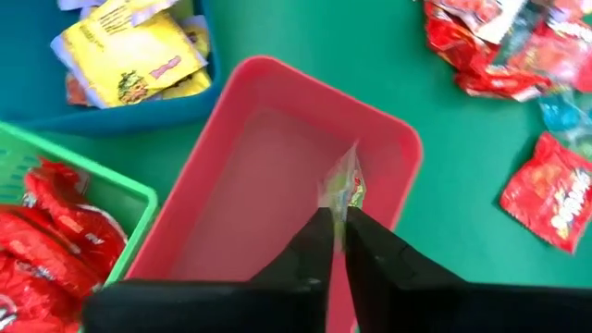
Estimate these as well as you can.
Input: How far is point (46, 177) from where the picture was taken? Reply in plain English.
Output: It's about 18.2 cm away.
Input: How far is point (357, 312) from where the picture was taken? Reply in plain English.
Output: It's about 8.3 cm away.
Input: How far is point (519, 121) from where the picture was taken? Reply in plain English.
Output: It's about 27.4 cm away.
Input: How far is point (326, 25) from where the picture was taken? Reply in plain English.
Output: It's about 26.3 cm away.
